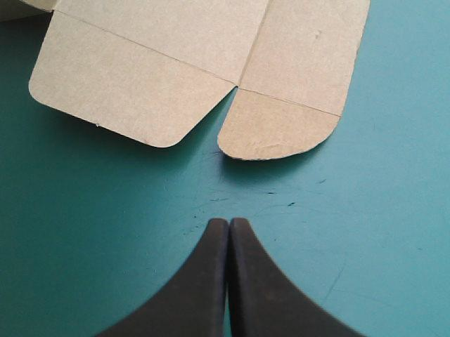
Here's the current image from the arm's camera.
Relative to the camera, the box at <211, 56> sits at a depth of 33.2 cm.
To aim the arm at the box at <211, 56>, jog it 1.4 cm to the left and 4.1 cm up.
